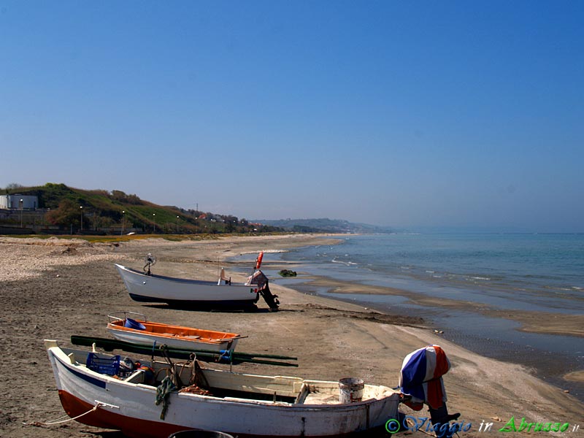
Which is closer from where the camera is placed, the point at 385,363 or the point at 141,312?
the point at 385,363

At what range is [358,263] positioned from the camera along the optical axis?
48281 millimetres

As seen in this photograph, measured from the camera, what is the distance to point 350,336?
45.4 feet

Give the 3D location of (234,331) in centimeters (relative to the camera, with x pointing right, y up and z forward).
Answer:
(-170, -331, 1398)

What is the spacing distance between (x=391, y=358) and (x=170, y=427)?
679 centimetres

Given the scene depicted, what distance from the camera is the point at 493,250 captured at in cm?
7338

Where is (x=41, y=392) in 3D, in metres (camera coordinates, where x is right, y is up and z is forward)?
(-4.11, -2.85, 7.76)

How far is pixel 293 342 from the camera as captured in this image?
12.9 metres

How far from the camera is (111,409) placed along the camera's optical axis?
6625 mm

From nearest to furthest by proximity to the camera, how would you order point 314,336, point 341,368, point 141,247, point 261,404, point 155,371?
point 261,404, point 155,371, point 341,368, point 314,336, point 141,247

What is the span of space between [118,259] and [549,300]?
27828 mm

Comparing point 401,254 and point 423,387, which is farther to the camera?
point 401,254

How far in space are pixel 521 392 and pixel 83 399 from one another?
8.66 meters

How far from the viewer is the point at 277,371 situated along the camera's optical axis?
33.3 ft

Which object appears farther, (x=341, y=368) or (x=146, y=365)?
(x=341, y=368)

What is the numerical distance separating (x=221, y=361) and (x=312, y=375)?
98.3 inches

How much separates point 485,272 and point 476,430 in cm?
3280

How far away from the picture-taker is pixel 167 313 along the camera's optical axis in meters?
16.4

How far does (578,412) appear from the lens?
9.12 meters

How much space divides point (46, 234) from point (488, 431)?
6385 cm

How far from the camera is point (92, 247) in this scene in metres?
43.0

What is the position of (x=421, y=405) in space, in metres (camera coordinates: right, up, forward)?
(1.80, -2.59, 6.56)

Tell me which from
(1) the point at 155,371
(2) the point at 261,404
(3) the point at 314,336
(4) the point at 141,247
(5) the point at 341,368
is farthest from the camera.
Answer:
(4) the point at 141,247
